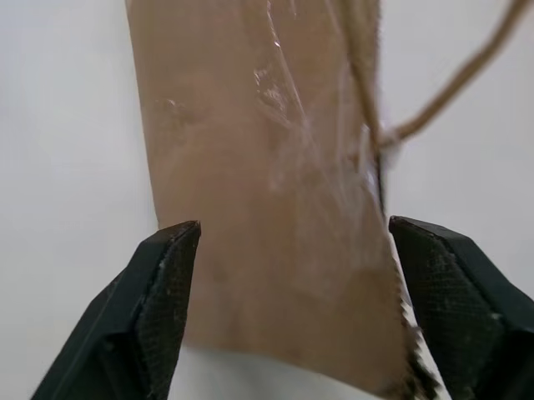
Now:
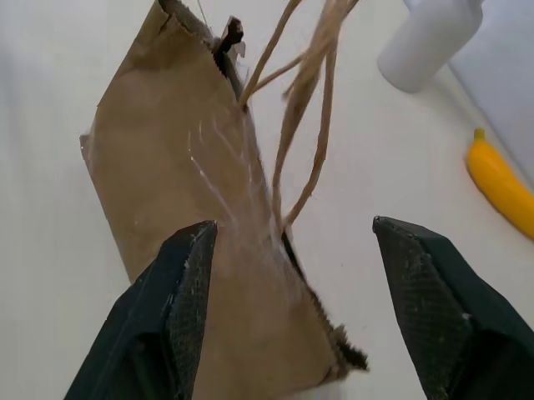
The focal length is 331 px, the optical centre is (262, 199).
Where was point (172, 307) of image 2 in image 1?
on the gripper
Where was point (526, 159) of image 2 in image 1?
out of view
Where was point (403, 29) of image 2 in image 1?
out of view
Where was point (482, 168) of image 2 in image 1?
out of view
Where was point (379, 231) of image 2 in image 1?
on the gripper
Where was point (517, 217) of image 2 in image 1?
out of view
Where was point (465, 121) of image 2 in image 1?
out of view
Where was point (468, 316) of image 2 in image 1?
on the gripper
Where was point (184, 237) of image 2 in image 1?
on the gripper
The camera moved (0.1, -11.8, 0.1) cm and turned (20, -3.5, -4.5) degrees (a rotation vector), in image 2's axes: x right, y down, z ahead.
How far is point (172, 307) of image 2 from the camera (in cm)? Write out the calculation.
In image 1: it moves with the camera, so can't triangulate
Estimated depth ≈ 6.3 cm
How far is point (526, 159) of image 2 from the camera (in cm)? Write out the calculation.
In image 1: out of view, so can't triangulate
Estimated depth ≈ 48.7 cm
